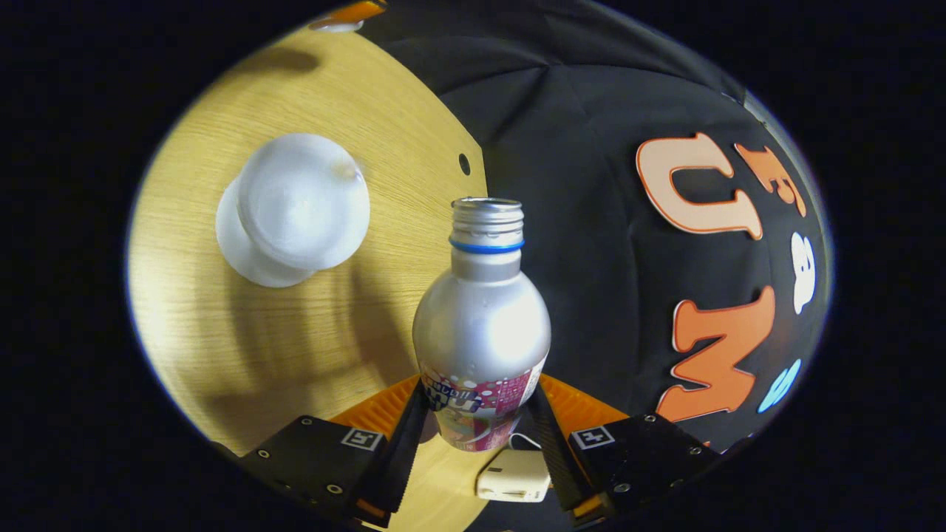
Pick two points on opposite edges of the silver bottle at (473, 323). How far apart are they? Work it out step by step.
Real size ≈ 5.6 cm
Opposite edges: (413, 337), (545, 308)
Size in the image = √((545 - 413)² + (337 - 308)²) = 135 px
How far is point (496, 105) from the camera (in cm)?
42.6
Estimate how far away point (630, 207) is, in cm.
33.0
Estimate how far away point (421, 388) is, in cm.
11.8
